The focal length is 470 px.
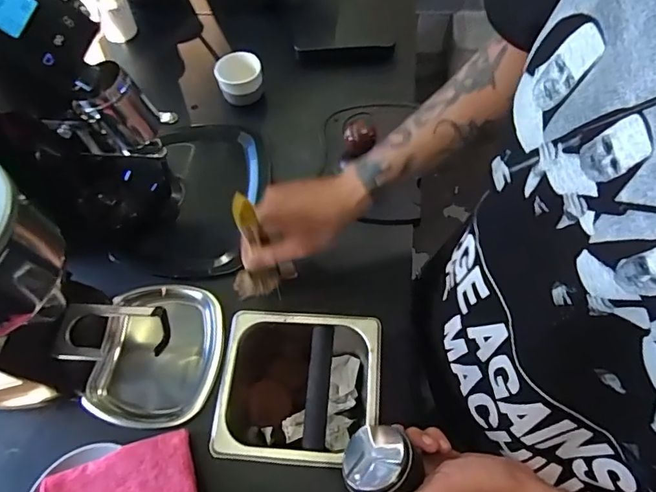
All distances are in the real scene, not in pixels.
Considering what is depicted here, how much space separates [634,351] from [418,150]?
0.260 meters

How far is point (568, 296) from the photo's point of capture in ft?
0.870

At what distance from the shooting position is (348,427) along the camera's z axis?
0.576 metres

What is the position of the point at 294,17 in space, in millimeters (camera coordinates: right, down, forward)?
(-56, -381, 787)

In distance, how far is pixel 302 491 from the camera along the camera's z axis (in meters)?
0.487

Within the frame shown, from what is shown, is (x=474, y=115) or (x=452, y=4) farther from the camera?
(x=452, y=4)

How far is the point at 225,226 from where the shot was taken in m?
0.770

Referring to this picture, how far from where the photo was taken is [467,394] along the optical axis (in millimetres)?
455

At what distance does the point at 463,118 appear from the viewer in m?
0.438

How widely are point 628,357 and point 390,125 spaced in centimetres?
50.4

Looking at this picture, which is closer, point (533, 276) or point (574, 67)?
point (574, 67)

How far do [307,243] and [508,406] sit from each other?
0.792ft

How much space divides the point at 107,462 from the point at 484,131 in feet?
1.610

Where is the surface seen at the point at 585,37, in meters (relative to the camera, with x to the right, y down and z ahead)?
(0.128, -0.104, 0.235)

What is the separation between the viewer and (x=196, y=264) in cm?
59.7

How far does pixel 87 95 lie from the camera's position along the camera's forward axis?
459 mm

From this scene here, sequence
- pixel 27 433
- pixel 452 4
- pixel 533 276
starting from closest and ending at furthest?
pixel 533 276 < pixel 27 433 < pixel 452 4

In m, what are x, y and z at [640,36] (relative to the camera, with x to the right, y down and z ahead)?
(0.137, -0.092, 0.207)

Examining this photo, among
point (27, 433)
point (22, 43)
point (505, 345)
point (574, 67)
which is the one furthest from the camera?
point (27, 433)

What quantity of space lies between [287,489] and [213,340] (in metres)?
0.181

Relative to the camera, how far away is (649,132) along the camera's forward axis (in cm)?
20.0

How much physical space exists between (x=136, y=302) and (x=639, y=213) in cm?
52.1
